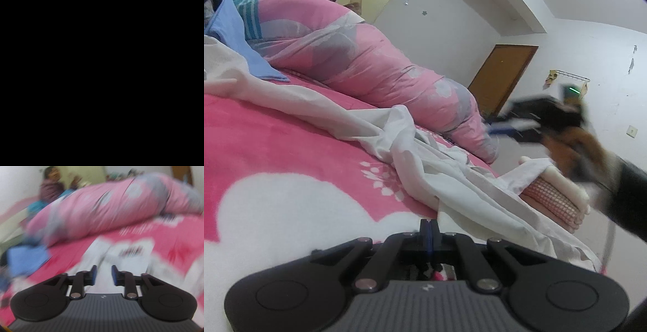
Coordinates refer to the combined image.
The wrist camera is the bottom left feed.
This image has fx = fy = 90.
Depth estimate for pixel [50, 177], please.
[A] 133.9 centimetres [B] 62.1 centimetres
B
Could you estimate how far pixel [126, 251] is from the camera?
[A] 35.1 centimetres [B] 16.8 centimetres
A
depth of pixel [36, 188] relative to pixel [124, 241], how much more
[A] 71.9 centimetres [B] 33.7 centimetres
A
